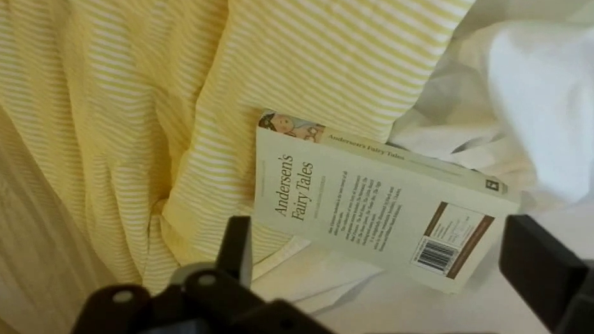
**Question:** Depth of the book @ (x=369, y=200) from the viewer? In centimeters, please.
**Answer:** 37.6cm

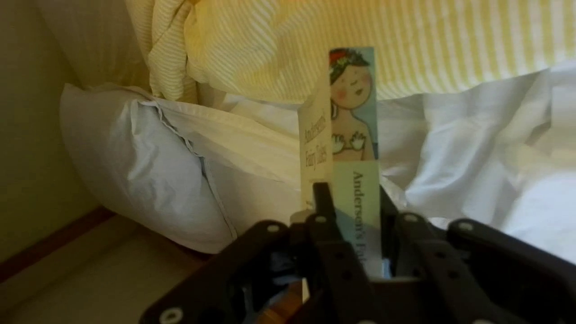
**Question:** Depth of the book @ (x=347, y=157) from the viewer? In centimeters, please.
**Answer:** 14.1cm

